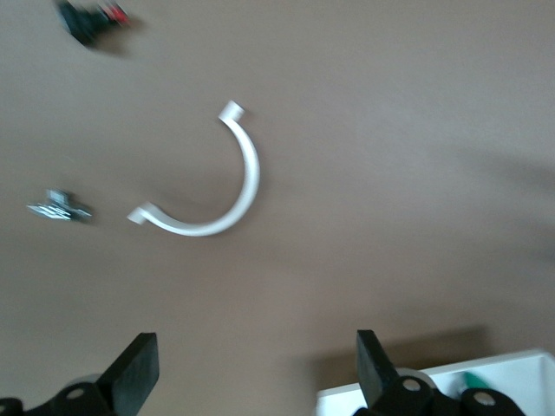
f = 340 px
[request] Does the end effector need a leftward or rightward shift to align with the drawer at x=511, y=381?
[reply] right
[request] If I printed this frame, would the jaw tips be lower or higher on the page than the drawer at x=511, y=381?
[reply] higher
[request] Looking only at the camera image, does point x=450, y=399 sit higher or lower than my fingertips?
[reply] lower
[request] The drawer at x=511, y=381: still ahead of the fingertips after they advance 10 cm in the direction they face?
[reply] yes
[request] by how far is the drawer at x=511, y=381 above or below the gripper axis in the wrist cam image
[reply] down by 18.0 cm
